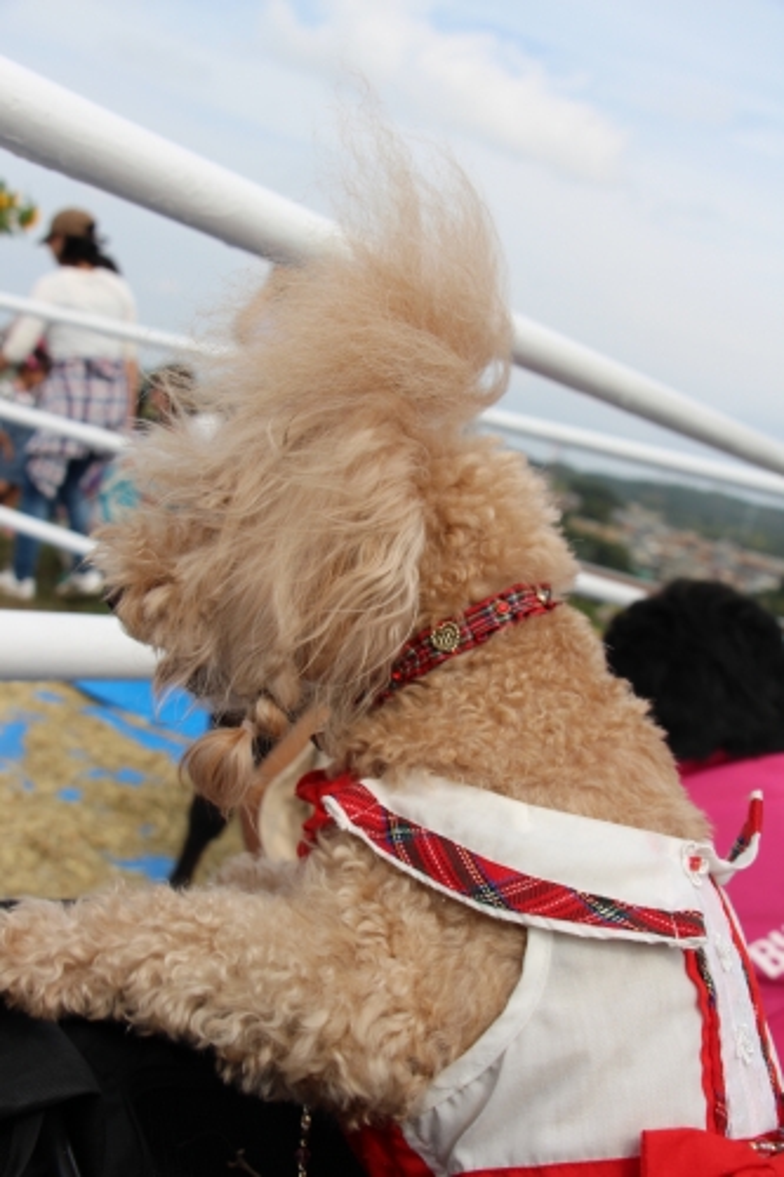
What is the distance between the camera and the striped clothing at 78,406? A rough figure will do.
~498 centimeters
